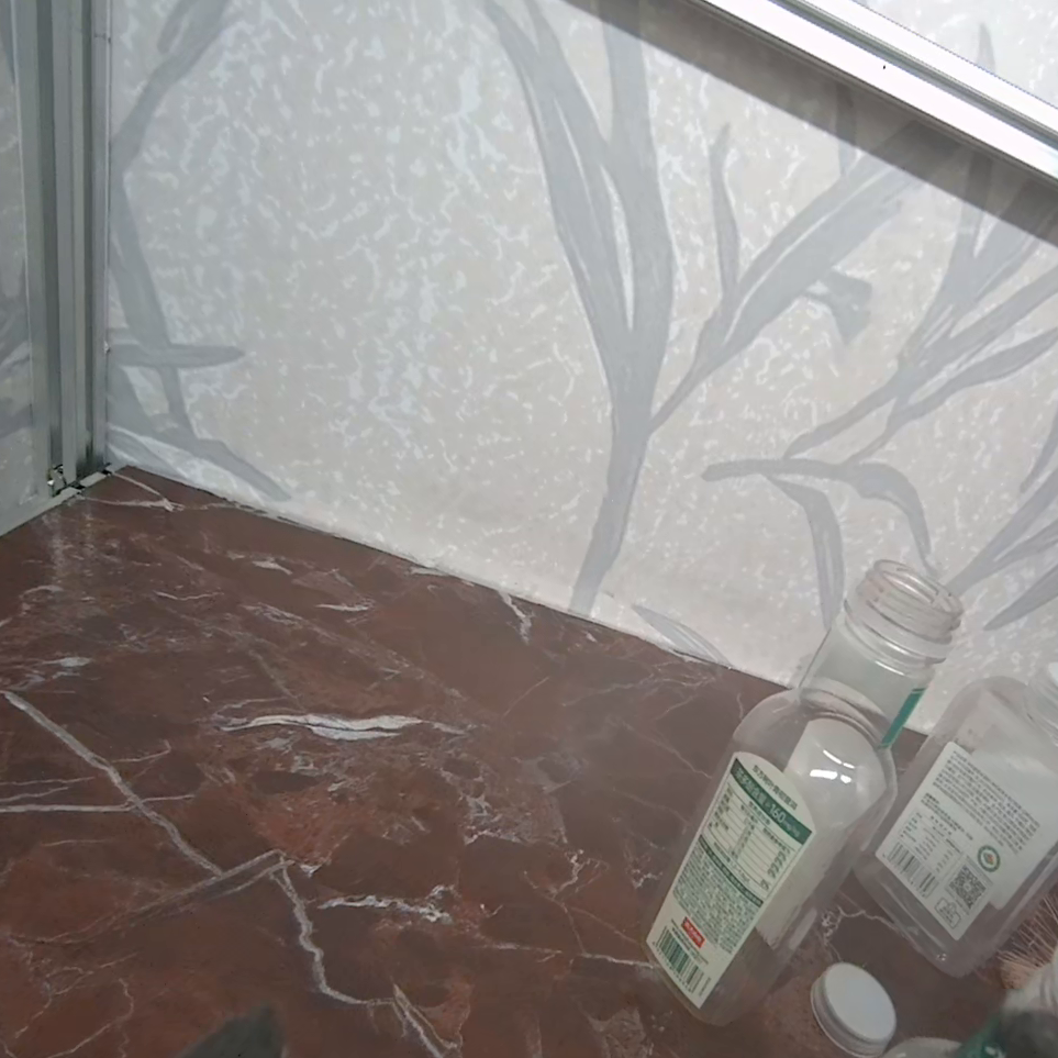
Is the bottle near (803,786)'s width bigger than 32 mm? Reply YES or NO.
YES
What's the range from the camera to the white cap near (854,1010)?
357 mm
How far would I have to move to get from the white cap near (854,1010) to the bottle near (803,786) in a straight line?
146 mm
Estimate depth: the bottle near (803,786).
279 mm
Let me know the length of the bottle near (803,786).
200 mm
